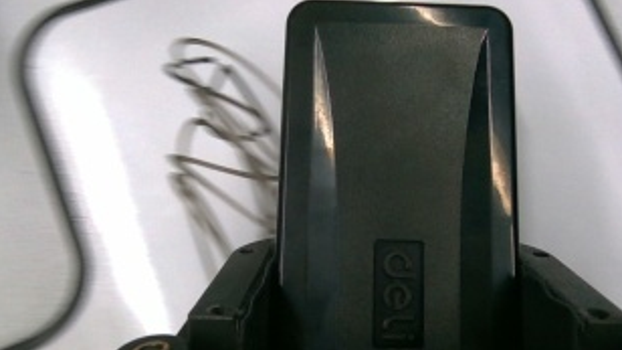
**What does the small logo seen at (x=398, y=253) measure lengthwise?**
18 millimeters

